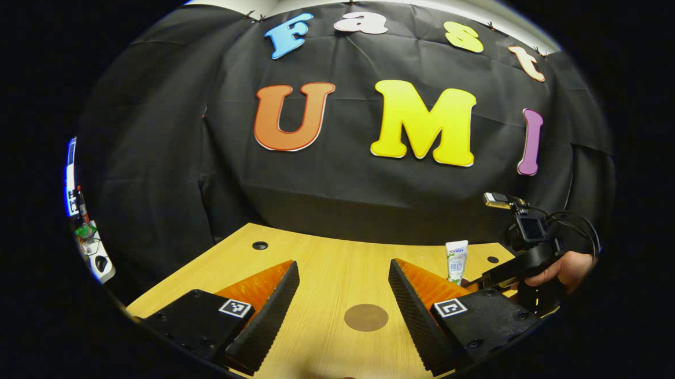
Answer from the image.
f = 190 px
Which one is closer up, the surface at x=268, y=201 or the surface at x=457, y=130?
surface at x=457, y=130
How far is the surface at x=411, y=268 away from the surface at x=448, y=122? I need it in mm. Number only.
578
Based on this photo, what's the distance between the surface at x=376, y=185 and the surface at x=248, y=64? I need it in mm. Number only.
774
Camera-to-surface at x=411, y=268 range? I need it in mm. Number only.
121
If I'm looking through this camera, how far away is the surface at x=448, y=122? I need it in mm. Number only.
492
